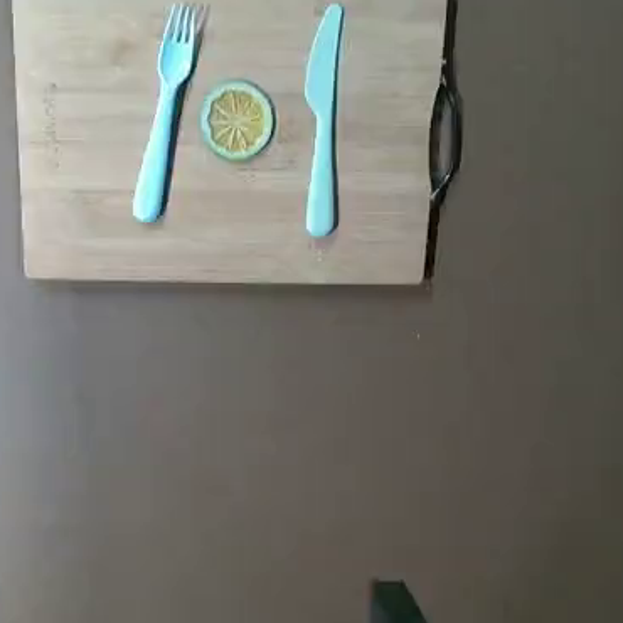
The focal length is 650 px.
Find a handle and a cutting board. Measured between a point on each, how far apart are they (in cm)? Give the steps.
Handle: at (147, 204), depth ≈ 53.0 cm
Cutting board: at (88, 15), depth ≈ 50.3 cm
Gap across the image ≈ 14.7 cm
Depth gap = 53.0 − 50.3 = 2.7 cm
Distance = √(gap across the image² + depth gap²) = √(14.7² + 2.7²) = 14.9 cm
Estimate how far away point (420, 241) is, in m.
0.546
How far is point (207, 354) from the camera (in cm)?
57.3
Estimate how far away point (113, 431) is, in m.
0.588
